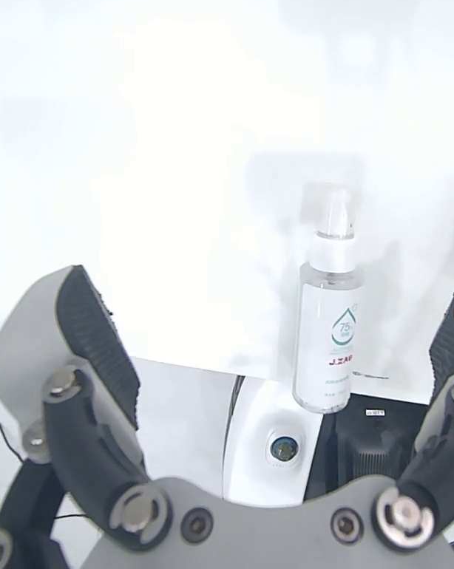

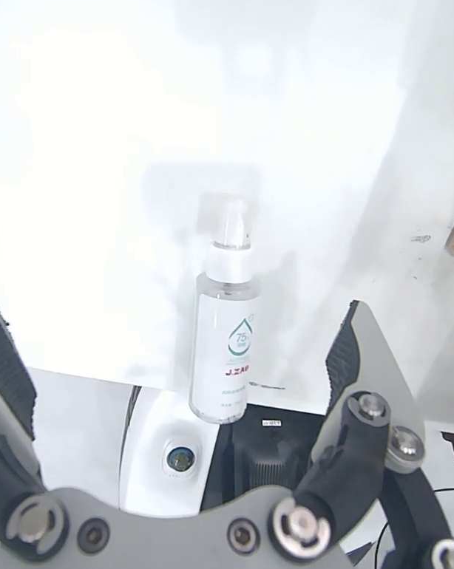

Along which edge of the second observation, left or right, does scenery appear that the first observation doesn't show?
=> right
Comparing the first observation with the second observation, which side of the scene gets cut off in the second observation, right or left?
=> left
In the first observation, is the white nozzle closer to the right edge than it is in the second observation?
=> yes
